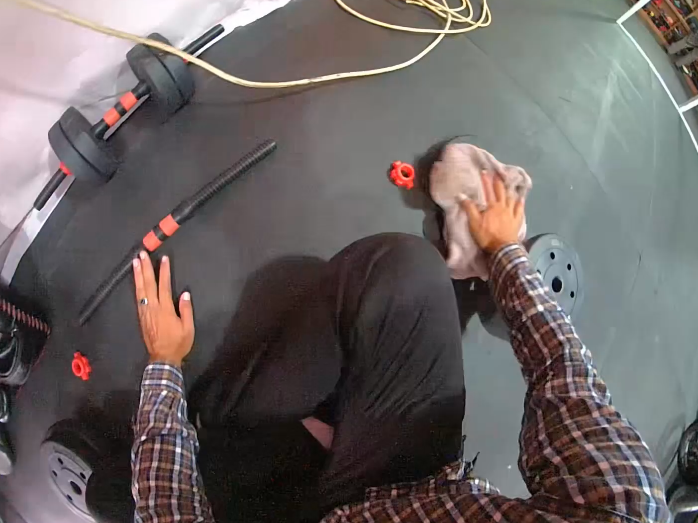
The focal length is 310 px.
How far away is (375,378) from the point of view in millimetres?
319

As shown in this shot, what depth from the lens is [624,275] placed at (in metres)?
0.64

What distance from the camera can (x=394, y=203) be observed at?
0.56 metres

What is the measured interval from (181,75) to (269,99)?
18.2 centimetres

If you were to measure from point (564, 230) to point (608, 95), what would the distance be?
886 millimetres

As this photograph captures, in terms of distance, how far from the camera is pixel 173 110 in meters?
0.47

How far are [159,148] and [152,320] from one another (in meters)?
0.33

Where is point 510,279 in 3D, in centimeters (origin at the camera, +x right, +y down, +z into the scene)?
(25.0, 3.0, 42.5)

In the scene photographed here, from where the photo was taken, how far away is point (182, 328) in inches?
16.96

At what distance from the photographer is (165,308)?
1.387ft

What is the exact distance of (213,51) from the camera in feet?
1.74

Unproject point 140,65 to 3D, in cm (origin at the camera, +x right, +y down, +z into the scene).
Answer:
(-37.0, -34.0, 35.9)

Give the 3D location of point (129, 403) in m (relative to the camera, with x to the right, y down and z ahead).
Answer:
(-0.434, 0.284, 0.439)

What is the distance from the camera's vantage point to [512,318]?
1.342 ft

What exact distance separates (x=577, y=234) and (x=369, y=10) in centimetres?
79.4

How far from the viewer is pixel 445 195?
0.50 m

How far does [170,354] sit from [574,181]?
3.350ft
